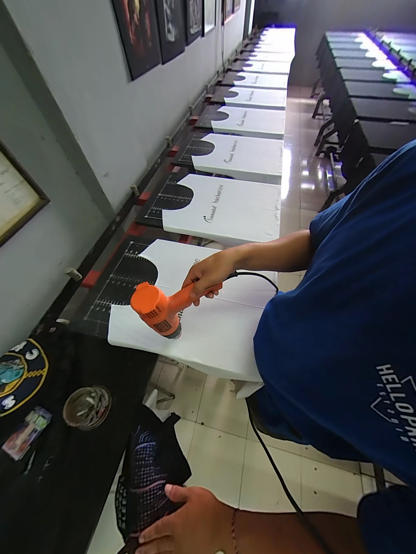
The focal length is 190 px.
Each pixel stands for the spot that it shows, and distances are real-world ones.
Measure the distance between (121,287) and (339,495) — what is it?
1598 millimetres

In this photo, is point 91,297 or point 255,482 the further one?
point 255,482

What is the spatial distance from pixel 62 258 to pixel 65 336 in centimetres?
29.9

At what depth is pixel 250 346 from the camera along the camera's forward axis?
53.7 centimetres

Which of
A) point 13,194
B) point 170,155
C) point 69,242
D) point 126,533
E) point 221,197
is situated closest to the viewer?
point 126,533

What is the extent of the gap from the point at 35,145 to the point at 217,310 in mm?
755

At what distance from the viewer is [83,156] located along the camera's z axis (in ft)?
2.225

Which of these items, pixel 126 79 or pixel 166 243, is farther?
pixel 126 79

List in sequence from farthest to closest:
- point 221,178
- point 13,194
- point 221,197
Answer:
point 221,178
point 221,197
point 13,194

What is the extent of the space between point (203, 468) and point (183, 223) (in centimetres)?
128.7

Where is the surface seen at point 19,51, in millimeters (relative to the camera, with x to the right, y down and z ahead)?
(-447, -535, 449)

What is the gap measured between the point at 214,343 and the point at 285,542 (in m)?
0.348

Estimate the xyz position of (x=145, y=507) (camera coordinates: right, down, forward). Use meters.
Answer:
(-0.126, 0.464, 0.382)

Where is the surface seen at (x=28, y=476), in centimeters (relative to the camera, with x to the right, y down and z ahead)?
(-44.9, 50.1, 47.6)

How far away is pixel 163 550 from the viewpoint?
34.4cm

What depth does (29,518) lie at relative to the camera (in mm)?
446

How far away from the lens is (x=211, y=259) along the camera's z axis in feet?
1.241

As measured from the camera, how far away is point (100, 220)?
0.865 metres

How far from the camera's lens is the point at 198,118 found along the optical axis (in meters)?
1.460

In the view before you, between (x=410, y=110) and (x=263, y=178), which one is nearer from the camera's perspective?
(x=263, y=178)

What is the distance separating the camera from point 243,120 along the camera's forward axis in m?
1.413

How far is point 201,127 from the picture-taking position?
55.01 inches

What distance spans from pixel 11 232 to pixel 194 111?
1.512 meters
